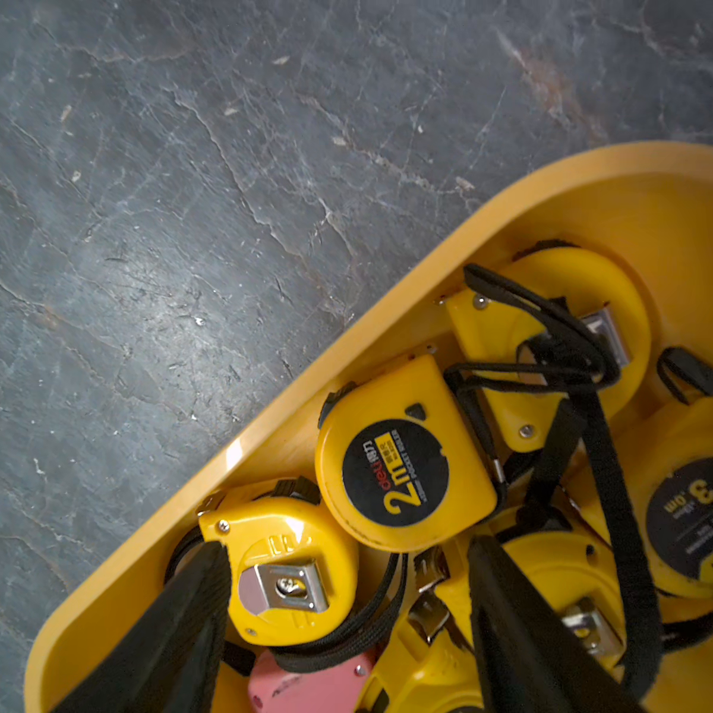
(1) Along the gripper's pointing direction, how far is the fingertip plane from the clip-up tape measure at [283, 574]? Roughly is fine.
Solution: ~33 mm
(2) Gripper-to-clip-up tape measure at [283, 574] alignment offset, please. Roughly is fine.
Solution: left 23 mm / down 46 mm
